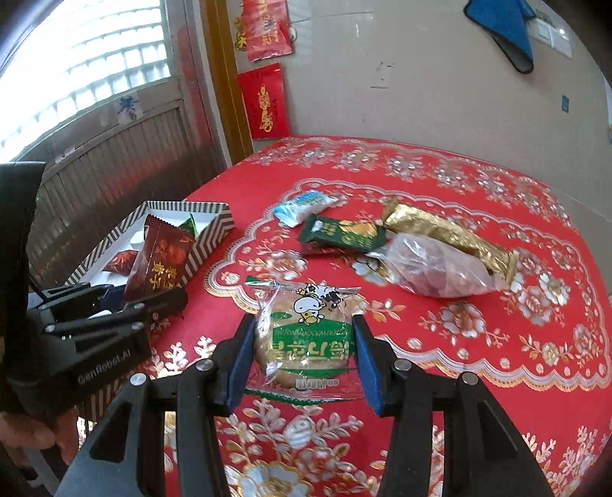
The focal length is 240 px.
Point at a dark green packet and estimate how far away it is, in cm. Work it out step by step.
Location: (340, 233)
Edges: (302, 227), (385, 240)
Size in the image = √((385 − 302)² + (240 − 227)²) = 84 px
Actual size ≈ 9.5 cm
Depth = focal length × actual size / size in the image = 240 × 9.5 / 84 = 27.1 cm
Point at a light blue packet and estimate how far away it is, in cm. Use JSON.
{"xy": [302, 207], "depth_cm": 30.2}
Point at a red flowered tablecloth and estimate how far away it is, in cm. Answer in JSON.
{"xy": [478, 363], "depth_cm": 14.4}
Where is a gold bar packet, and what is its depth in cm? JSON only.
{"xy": [447, 233], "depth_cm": 21.7}
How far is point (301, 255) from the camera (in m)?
0.265
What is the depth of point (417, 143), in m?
0.531
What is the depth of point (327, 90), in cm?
53.8
